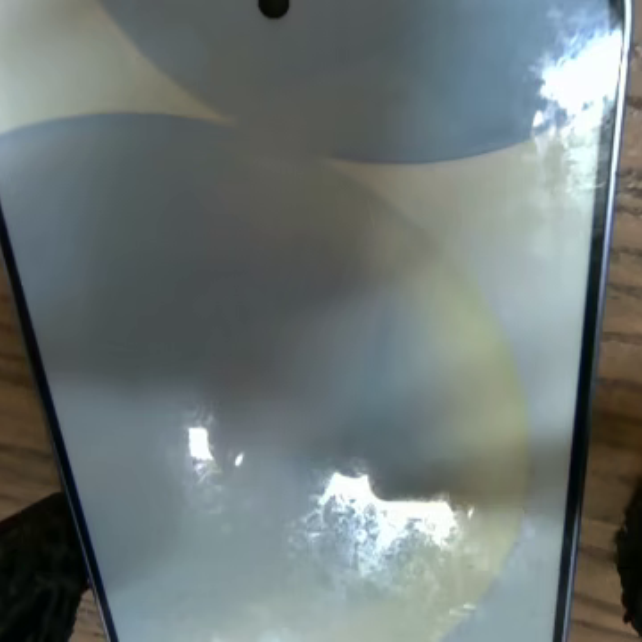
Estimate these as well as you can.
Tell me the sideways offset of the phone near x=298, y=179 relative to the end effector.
left 0.8 centimetres
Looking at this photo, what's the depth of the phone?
7.4 centimetres
